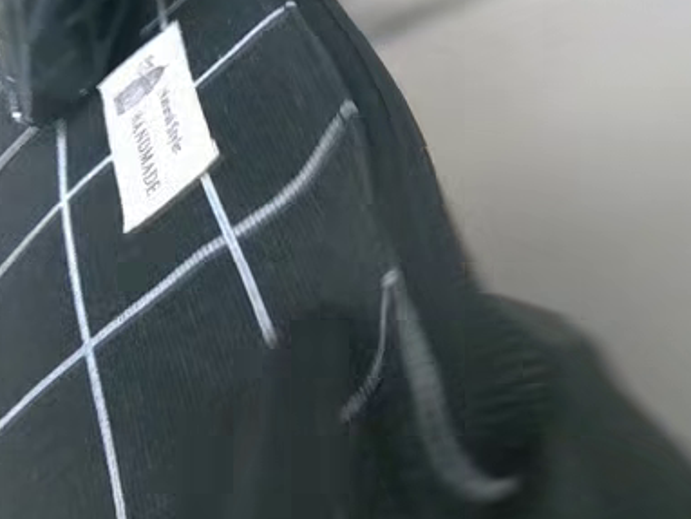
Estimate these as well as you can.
The distance of the point at column 503, row 391 from the pouch at column 131, row 402 is about 0.07 meters.
When the pouch at column 131, row 402 and the point at column 586, row 364 are compared by distance to the camera, the closer is the point at column 586, row 364.
The point at column 648, row 207 lies at roughly 0.11 meters from the camera.
The distance between the camera and the point at column 357, row 145 comes out to 0.11 meters.
The camera sees the point at column 120, row 149 at a depth of 0.14 meters.
